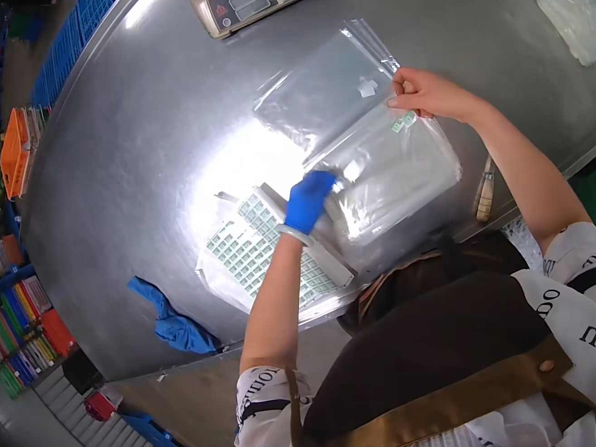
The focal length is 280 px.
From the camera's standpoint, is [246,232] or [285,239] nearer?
[285,239]

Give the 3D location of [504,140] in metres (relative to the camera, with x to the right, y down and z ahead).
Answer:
(0.252, -0.101, 0.263)

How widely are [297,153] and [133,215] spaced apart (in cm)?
44.9

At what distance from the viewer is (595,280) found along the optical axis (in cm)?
14.9

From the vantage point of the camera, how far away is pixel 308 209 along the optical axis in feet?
1.424

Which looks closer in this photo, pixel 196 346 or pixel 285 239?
pixel 285 239

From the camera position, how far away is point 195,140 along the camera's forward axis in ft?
1.746

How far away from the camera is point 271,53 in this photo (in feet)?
1.489

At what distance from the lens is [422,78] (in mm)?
306

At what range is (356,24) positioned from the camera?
401 millimetres

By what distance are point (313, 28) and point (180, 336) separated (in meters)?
0.784

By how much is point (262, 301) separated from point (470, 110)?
1.284 ft

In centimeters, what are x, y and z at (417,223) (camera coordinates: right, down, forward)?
(22.0, 0.2, 48.4)

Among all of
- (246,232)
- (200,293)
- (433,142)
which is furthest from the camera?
(200,293)

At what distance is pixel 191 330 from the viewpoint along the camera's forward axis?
658 millimetres

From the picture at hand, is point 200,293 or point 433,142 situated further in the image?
point 200,293

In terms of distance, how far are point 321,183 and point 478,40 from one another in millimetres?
399

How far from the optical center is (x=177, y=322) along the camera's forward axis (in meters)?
0.663

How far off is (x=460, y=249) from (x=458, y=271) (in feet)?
0.213

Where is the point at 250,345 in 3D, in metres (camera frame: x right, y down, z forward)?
(-0.072, 0.176, 0.374)

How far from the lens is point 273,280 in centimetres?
40.7

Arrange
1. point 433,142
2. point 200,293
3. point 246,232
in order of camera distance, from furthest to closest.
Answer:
point 200,293
point 246,232
point 433,142

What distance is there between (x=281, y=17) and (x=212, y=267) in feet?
1.777
